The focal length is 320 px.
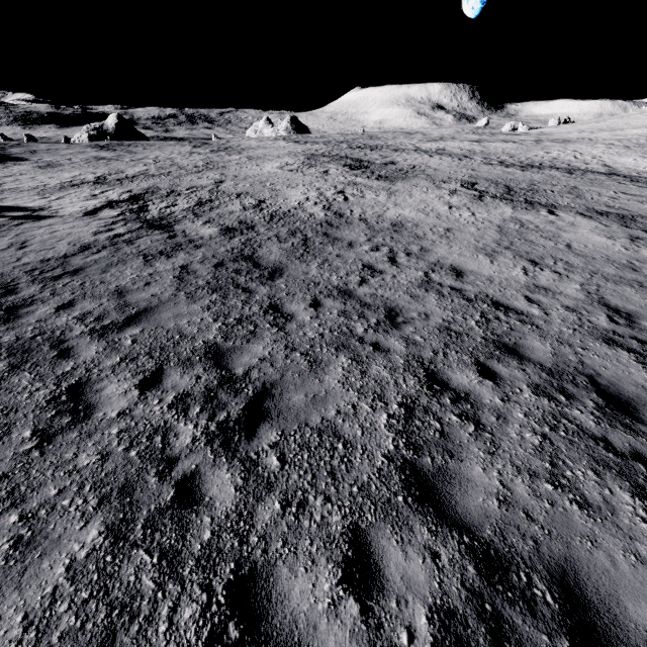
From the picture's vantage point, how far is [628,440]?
15.0ft

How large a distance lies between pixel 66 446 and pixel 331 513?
3.41m

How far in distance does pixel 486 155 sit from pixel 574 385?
46.5 m

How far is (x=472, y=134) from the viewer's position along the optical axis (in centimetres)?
7900

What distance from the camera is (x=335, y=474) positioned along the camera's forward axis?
3893 mm

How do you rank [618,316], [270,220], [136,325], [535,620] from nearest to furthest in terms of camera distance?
[535,620] < [136,325] < [618,316] < [270,220]

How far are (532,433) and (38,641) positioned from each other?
5644 millimetres

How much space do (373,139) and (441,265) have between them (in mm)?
76913

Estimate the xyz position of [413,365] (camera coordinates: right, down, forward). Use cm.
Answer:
(167, 78, 599)

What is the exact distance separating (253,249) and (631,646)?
39.3 feet

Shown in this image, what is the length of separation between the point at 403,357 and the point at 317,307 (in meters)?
2.64

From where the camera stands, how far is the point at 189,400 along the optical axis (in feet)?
16.1

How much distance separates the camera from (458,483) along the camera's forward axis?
385 centimetres

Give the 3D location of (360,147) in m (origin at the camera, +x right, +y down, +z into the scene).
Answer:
(6.28, -30.04, 55.09)

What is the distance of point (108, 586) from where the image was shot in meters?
2.79

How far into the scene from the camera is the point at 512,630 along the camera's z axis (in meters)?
2.67

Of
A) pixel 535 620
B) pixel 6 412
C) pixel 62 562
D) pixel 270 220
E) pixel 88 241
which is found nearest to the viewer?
pixel 535 620

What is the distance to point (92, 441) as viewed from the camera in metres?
4.16

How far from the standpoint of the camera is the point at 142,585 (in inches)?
111

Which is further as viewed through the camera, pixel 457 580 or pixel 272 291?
pixel 272 291

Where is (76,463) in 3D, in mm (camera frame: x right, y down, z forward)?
(-2947, 1670, 3857)

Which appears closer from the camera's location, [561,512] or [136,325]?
[561,512]
